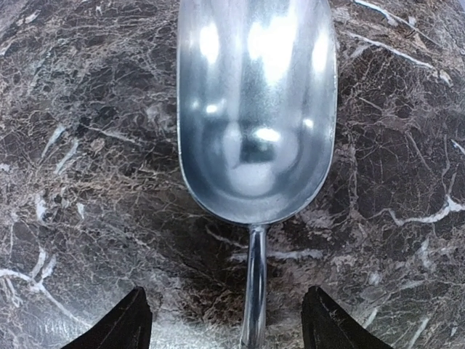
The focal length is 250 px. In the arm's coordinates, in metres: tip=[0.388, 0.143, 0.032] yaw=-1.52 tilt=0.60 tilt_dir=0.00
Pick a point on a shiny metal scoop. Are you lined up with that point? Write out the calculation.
Shiny metal scoop: at (231, 166)
Going straight down, the gripper lands at: (225, 286)
Error right in the picture ~ 0.003 m
Error up in the picture ~ 0.056 m
Picture right, in the arm's axes = (cos(yaw), sin(yaw)) = (cos(-1.52), sin(-1.52)) = (0.051, -0.999)
Picture up, in the arm's axes = (-sin(yaw), cos(yaw)) = (0.999, 0.051)
Move = error right * picture right + error up * picture up = 0.003 * (0.051, -0.999) + 0.056 * (0.999, 0.051) = (0.056, 0.000) m
Target = tip + move = (0.388, 0.143) + (0.056, 0.000) = (0.444, 0.143) m
Length of the move = sqrt(0.056**2 + 0.000**2) = 0.056 m
Lined up (within 0.02 m)? 0.056 >= 0.02, so no
